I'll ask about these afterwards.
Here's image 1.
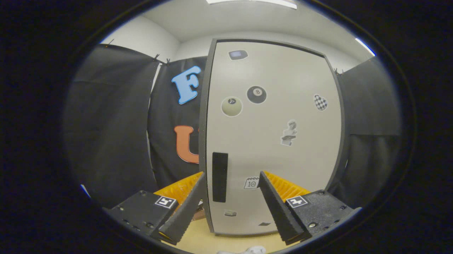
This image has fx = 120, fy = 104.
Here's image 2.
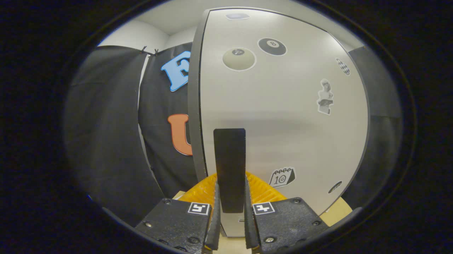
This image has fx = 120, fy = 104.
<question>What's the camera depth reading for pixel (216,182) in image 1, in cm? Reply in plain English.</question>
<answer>From the lens, pixel (216,182) in image 1 is about 26 cm away.</answer>
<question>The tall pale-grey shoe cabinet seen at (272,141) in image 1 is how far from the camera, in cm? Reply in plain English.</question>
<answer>The camera sees the tall pale-grey shoe cabinet seen at (272,141) in image 1 at a depth of 25 cm.</answer>
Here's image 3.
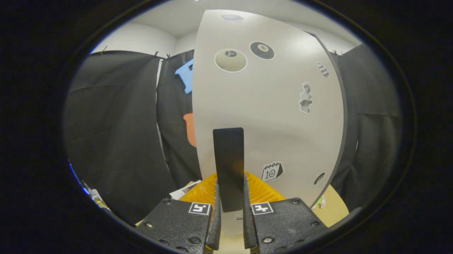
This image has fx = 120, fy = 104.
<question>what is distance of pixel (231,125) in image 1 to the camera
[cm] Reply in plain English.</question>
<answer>Along the camera's viewing axis, pixel (231,125) in image 1 is 26 cm out.</answer>
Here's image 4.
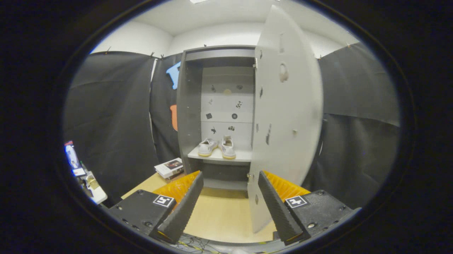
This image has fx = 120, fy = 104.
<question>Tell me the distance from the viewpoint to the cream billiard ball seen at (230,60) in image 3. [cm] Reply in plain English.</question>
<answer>The z-distance from the camera to the cream billiard ball seen at (230,60) in image 3 is 16 cm.</answer>
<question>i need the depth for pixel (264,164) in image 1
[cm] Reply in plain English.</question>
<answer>The depth at pixel (264,164) in image 1 is 25 cm.</answer>
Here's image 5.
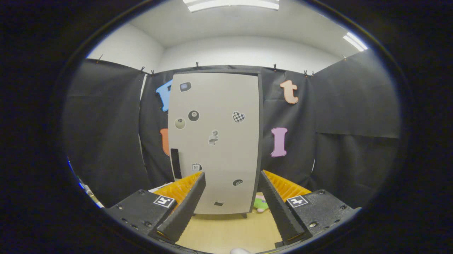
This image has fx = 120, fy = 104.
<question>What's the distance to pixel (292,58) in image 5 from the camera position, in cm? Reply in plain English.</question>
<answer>The picture puts pixel (292,58) in image 5 at a depth of 94 cm.</answer>
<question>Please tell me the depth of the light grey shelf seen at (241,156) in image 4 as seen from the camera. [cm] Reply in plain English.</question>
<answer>The estimated depth of the light grey shelf seen at (241,156) in image 4 from the camera is 58 cm.</answer>
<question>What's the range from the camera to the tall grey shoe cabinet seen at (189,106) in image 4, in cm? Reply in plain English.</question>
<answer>The tall grey shoe cabinet seen at (189,106) in image 4 sits 59 cm from the camera.</answer>
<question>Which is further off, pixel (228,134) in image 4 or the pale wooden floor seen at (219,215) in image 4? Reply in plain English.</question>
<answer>Of pixel (228,134) in image 4 and the pale wooden floor seen at (219,215) in image 4, the one farther from the camera is pixel (228,134) in image 4.</answer>
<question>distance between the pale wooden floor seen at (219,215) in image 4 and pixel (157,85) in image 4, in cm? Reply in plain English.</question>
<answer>Going straight from the pale wooden floor seen at (219,215) in image 4 to pixel (157,85) in image 4 covers 133 cm.</answer>
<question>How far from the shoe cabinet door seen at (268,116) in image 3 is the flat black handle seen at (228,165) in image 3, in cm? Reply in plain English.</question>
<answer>Measured in 3D, the distance from the flat black handle seen at (228,165) in image 3 to the shoe cabinet door seen at (268,116) in image 3 is 11 cm.</answer>
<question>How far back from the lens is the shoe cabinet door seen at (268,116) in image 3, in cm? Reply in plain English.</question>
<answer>The distance from the camera to the shoe cabinet door seen at (268,116) in image 3 comes out to 18 cm.</answer>
